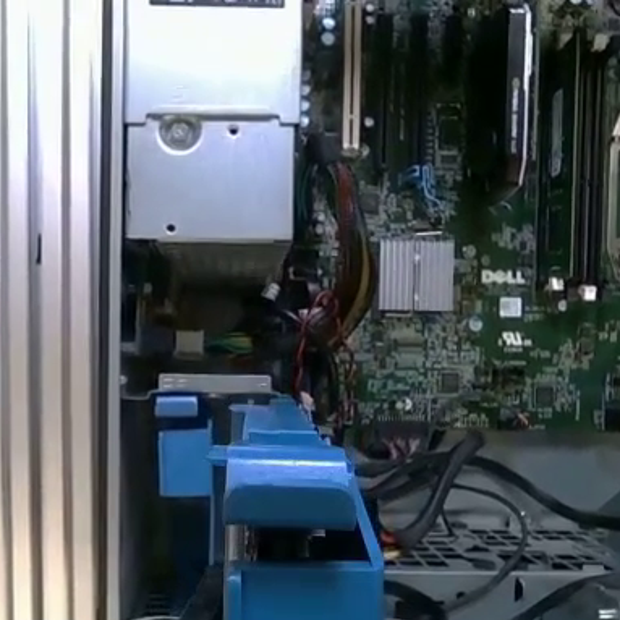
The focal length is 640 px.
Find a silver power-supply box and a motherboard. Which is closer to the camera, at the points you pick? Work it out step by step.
Silver power-supply box: at (212, 72), depth ~ 23.5 cm
Motherboard: at (543, 271), depth ~ 37.6 cm
Depths: 23.5 < 37.6
Answer: silver power-supply box
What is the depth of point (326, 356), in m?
0.320
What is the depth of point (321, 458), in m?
0.109
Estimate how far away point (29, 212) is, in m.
0.399
